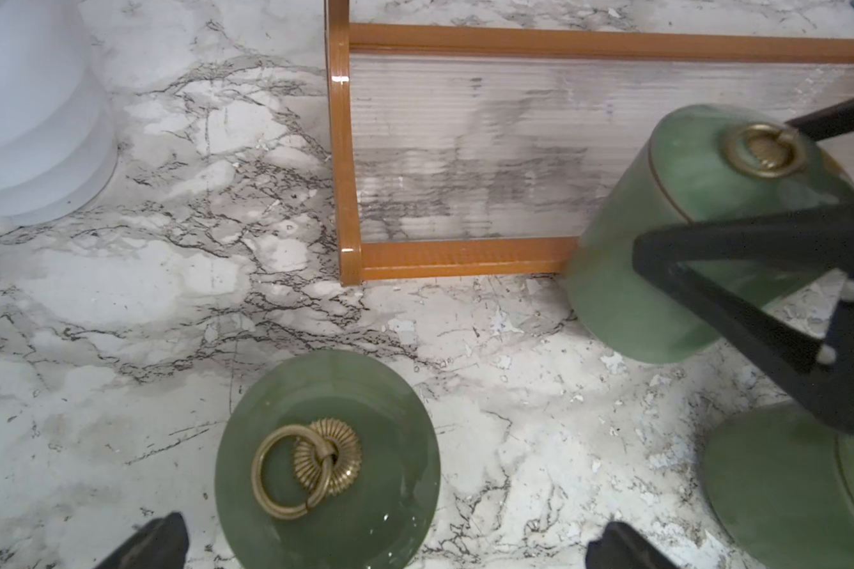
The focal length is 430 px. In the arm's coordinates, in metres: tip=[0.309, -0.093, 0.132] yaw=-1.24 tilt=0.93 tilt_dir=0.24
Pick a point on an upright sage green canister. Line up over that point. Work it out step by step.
Upright sage green canister: at (329, 475)
Where the gripper would land: (369, 531)
Offset right in the picture ≈ -0.013 m
Offset up in the picture ≈ 0.014 m
Picture right, in the arm's axes = (cos(yaw), sin(yaw)) = (cos(-1.24), sin(-1.24)) = (0.325, -0.946)
Picture up, in the arm's axes = (-sin(yaw), cos(yaw)) = (0.946, 0.325)
Move = offset right · picture right + offset up · picture up = -0.013 · (0.325, -0.946) + 0.014 · (0.946, 0.325) = (0.009, 0.017) m
Goal = tip + move = (0.309, -0.093) + (0.009, 0.017) = (0.318, -0.076) m
Length of the move = √(0.009² + 0.017²) = 0.019 m
Already lined up (within 0.02 m)? 0.019 < 0.02, so yes
